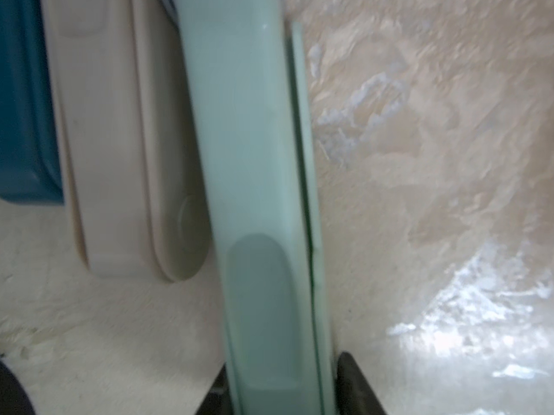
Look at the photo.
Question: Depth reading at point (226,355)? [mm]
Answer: 70

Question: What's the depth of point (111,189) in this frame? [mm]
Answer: 73

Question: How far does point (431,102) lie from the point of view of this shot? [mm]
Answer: 81

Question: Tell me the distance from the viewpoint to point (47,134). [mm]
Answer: 77

